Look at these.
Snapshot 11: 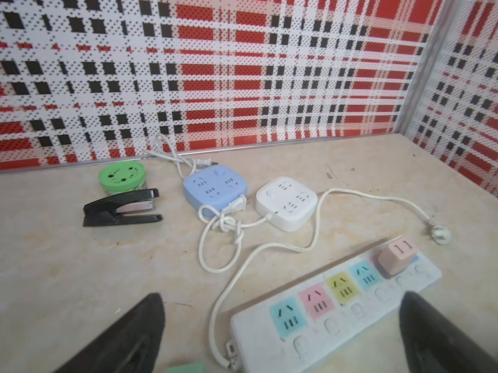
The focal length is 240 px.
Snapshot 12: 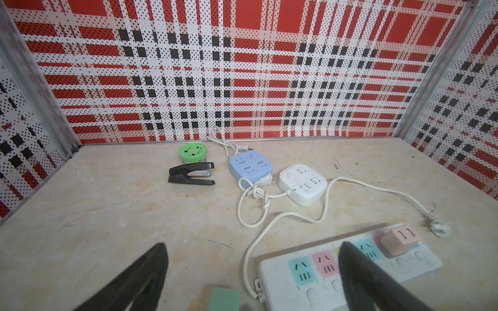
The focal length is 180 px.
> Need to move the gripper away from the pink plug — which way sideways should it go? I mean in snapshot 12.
left
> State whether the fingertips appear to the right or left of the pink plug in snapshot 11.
left
